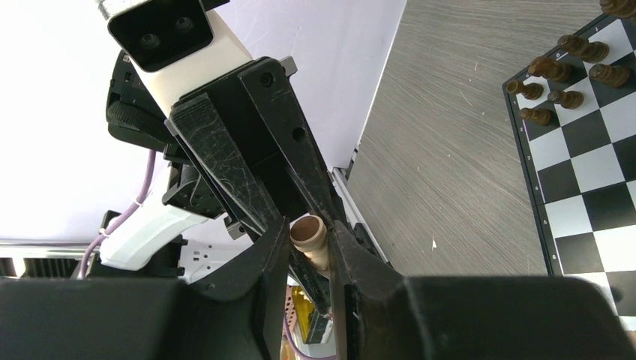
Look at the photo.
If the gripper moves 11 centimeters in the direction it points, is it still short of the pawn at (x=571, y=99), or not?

Yes

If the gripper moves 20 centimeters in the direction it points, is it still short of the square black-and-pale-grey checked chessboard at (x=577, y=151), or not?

No

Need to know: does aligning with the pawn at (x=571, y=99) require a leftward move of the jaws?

No

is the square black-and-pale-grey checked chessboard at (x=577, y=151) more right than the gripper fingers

Yes

